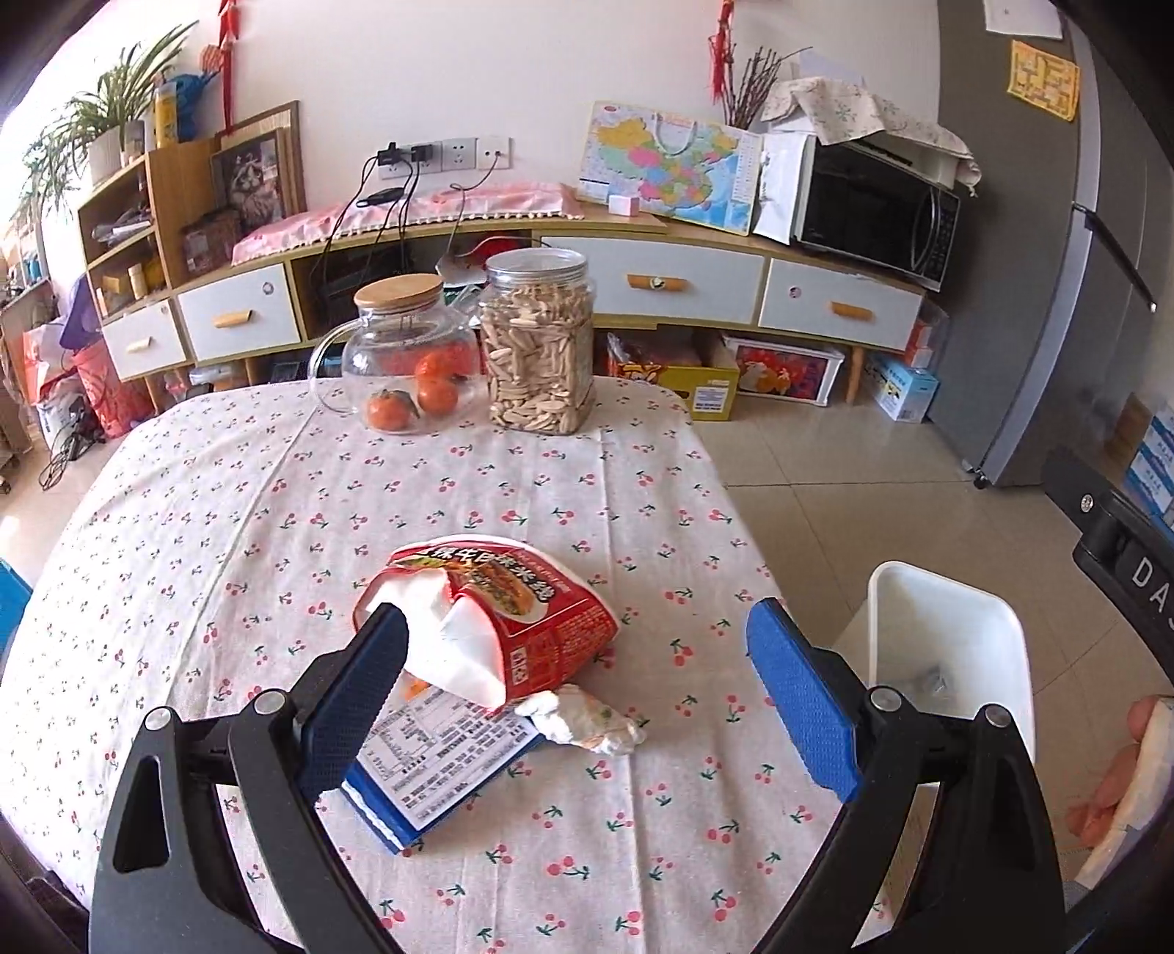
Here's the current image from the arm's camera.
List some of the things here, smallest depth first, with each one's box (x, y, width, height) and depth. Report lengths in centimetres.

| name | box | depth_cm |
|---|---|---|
| crumpled white tissue | [515, 683, 131, 73] | 18.5 |
| glass jar of peanuts | [478, 247, 116, 187] | 33.5 |
| glass pitcher | [308, 274, 178, 159] | 36.5 |
| orange fruit | [415, 350, 39, 31] | 37.8 |
| orange fruit | [366, 389, 49, 43] | 38.2 |
| orange fruit | [417, 376, 42, 42] | 39.5 |
| black microwave | [794, 140, 166, 151] | 66.1 |
| colorful map | [580, 103, 182, 132] | 83.6 |
| yellow cardboard box | [608, 330, 132, 90] | 93.4 |

